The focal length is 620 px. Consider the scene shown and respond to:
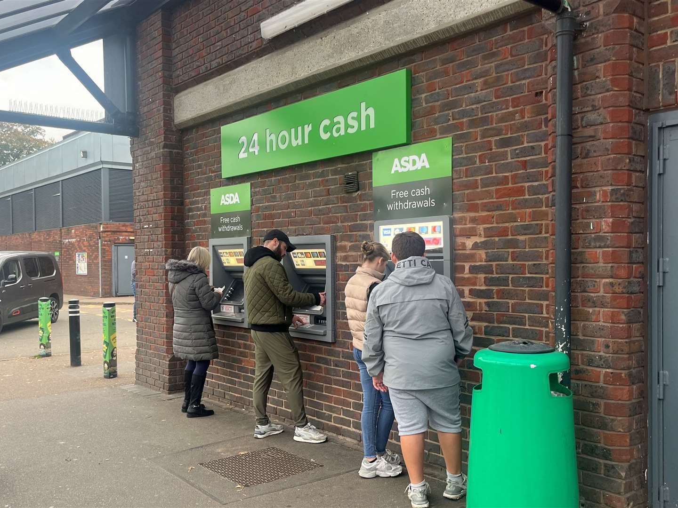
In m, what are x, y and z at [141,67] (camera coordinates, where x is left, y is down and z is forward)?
(2.47, -2.34, 7.73)

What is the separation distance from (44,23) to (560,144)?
6.17 meters

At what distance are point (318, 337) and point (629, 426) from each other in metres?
2.78

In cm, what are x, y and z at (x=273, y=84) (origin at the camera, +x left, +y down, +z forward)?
(62, -162, 589)

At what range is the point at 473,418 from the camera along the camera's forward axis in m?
3.35

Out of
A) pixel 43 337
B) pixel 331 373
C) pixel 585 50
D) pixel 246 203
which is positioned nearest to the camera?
pixel 585 50

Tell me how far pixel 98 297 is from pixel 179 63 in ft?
62.5

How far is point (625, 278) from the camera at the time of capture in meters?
3.39

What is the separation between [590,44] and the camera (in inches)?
138

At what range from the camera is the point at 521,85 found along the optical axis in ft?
13.0

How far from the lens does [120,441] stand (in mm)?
5473

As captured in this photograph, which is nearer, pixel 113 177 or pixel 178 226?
pixel 178 226

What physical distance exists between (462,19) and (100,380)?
6753 millimetres

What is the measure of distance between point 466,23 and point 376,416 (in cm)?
283

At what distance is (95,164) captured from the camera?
24094 mm

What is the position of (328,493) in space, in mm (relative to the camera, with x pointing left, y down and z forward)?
(72, 1631, 4187)

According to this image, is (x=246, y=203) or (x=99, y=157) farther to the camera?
(x=99, y=157)

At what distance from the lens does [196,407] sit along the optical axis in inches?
248

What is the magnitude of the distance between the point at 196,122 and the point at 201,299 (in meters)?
2.19

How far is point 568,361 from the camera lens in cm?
319

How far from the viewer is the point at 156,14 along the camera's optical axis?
7.47 meters

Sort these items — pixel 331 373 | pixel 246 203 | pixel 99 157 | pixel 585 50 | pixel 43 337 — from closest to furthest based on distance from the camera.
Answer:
pixel 585 50, pixel 331 373, pixel 246 203, pixel 43 337, pixel 99 157

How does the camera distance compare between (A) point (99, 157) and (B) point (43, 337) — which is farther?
(A) point (99, 157)
